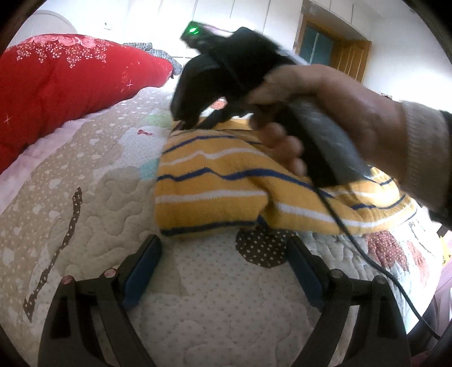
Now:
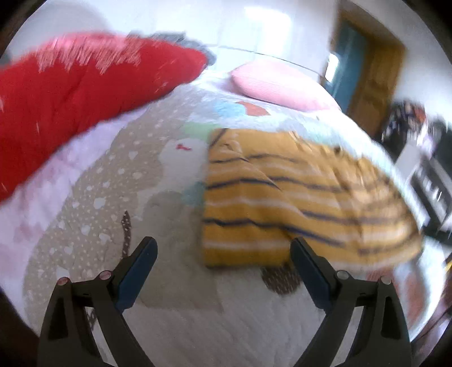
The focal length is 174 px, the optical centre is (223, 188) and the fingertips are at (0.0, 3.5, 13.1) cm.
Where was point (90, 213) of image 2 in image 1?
[44, 193]
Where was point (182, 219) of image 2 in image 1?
[137, 192]
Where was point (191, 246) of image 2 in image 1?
[146, 219]
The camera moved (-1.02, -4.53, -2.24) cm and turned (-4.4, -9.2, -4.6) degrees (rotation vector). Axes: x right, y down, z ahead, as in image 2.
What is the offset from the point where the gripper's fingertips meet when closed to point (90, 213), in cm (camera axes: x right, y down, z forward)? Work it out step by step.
Same point in image 1: (44, 193)
Lens distortion: too large to triangulate
Depth by eye ≈ 15.1 cm
Right of the camera ≈ -14.9 cm
Down from the camera ≈ 2.8 cm
From the fingertips = (right, down, depth) - fingertips = (-14.9, 2.8, 15.1) - (0.0, 3.5, 13.1) = (-14.9, -0.7, 2.0) cm
Is that point where the fingertips would close? no
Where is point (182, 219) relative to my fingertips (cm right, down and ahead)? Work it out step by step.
Same point in image 1: (137, 192)
Lens distortion: small
Corrected for the turn = (137, 192) rotated by (4.4, 9.2, 4.6) degrees = (170, 173)
Parallax in y = 173 - 219 = -46 px
Pixels from centre = 173 - 188 = -15 px
Depth = (focal length × move down - pixels from centre × move ahead) / parallax = (174 × (-4.53) - (-15) × (-2.24)) / (-46) = (-788.22 - 33.6) / (-46) = -821.82 / (-46) = 17.9 cm
Right of the camera ≈ -4.4 cm
Down from the camera ≈ 3.3 cm
From the fingertips = (right, down, depth) - fingertips = (-4.4, 3.3, 17.9) - (0.0, 3.5, 13.1) = (-4.4, -0.2, 4.8) cm
Is that point where the fingertips would close? no
